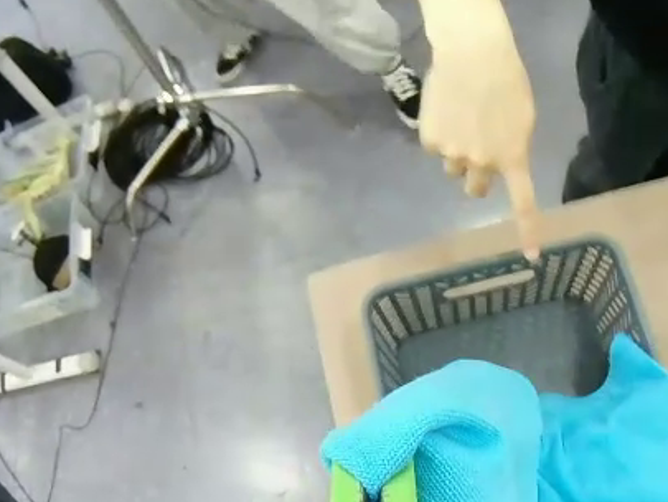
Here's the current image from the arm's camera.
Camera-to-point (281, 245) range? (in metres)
1.68m.
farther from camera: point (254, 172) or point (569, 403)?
That's point (254, 172).
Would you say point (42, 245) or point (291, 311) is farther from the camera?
The more distant is point (42, 245).
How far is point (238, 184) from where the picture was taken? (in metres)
Looks like 1.80m.
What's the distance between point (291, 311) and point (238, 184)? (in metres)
Straight line: 0.46m.
